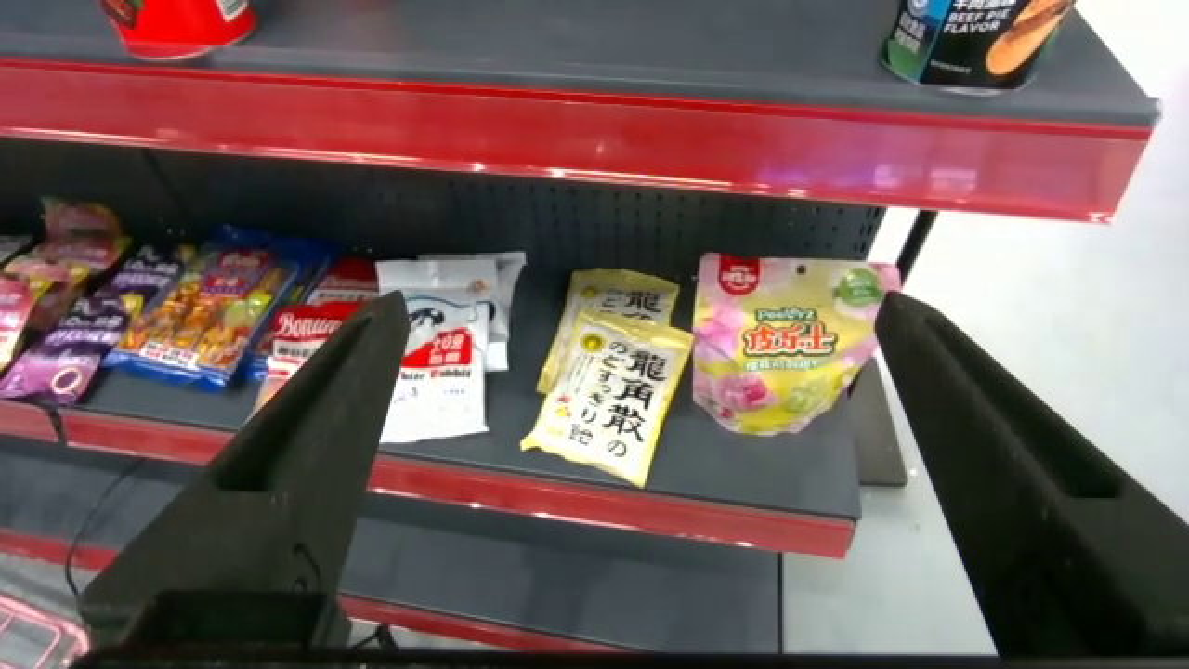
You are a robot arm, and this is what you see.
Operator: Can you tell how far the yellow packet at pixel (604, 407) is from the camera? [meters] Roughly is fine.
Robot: 0.63 m from the camera.
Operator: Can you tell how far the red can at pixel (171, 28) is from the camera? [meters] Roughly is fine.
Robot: 0.29 m from the camera.
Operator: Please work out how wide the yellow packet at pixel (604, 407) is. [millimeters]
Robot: Looks like 117 mm.
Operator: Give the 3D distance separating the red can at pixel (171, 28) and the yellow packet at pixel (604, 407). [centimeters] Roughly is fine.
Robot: Roughly 46 cm in a straight line.
